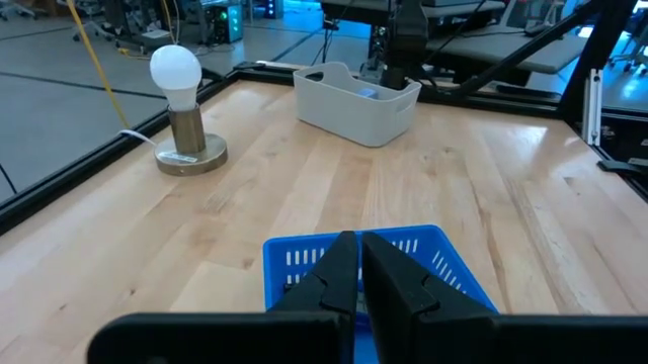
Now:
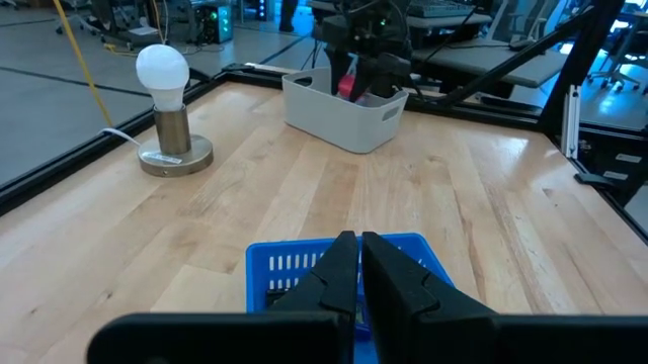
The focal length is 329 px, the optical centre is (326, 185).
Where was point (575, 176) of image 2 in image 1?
[598, 163]
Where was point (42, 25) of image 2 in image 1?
[59, 33]
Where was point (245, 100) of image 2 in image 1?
[257, 98]
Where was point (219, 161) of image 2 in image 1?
[233, 159]
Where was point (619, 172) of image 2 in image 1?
[644, 158]
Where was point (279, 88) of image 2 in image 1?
[291, 84]
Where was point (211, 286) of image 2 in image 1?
[229, 282]
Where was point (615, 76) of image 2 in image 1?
[638, 58]
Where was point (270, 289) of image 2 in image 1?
[288, 284]
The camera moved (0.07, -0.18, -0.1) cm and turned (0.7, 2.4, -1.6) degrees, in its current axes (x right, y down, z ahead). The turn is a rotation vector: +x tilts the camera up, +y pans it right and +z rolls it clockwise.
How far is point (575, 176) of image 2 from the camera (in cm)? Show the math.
In image 1: (598, 163)
Lens distortion: small
With the camera's turn undone = (598, 163) rotated by (-0.7, -2.4, 1.6) degrees = (576, 175)
Shift in x = 576 - 575 = 1 px, too small to triangulate
Depth ≈ 55.4 cm
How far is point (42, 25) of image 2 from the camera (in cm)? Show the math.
In image 1: (59, 33)
Lens distortion: small
With the camera's turn undone = (59, 33) rotated by (-0.7, -2.4, 1.6) degrees = (41, 25)
Shift in x = 41 - 42 = -1 px, too small to triangulate
Depth ≈ 454.6 cm
